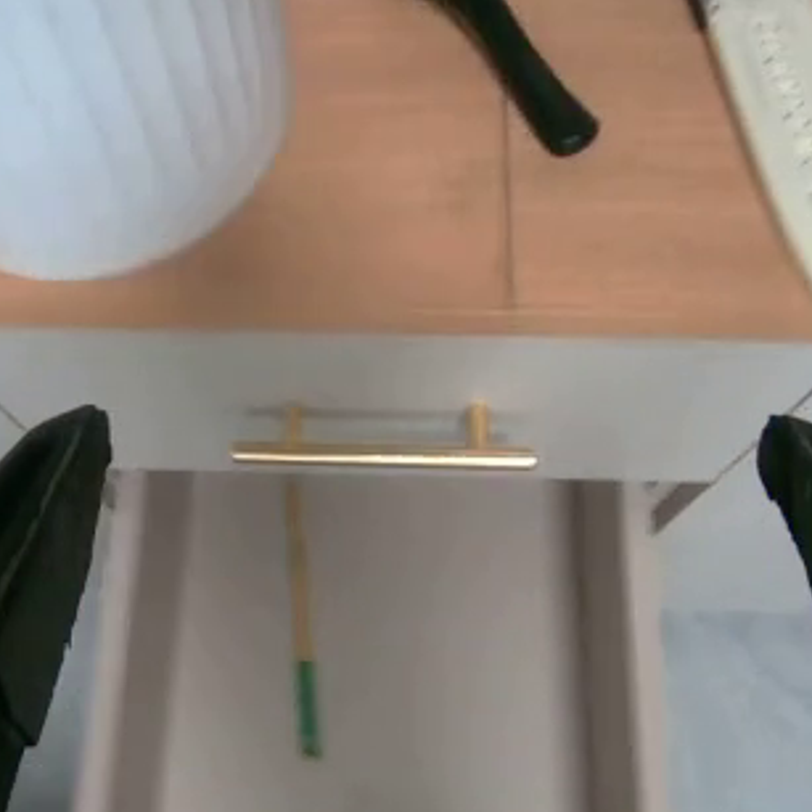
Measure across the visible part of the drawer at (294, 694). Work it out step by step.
Real size ≈ 35.4 cm
Opposite edges: (93, 692), (661, 699)
Size in pixels = √((661 - 93)² + (699 - 692)²) = 568 px
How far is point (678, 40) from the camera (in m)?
0.364
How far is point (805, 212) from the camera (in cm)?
32.8
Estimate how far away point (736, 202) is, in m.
0.336
